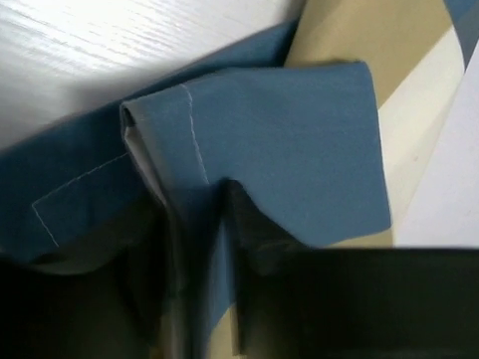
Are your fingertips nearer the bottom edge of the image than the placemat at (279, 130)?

yes

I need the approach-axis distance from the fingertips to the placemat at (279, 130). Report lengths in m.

~0.013 metres

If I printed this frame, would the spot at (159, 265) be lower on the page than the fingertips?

yes

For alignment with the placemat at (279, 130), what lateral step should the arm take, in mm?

right 30 millimetres

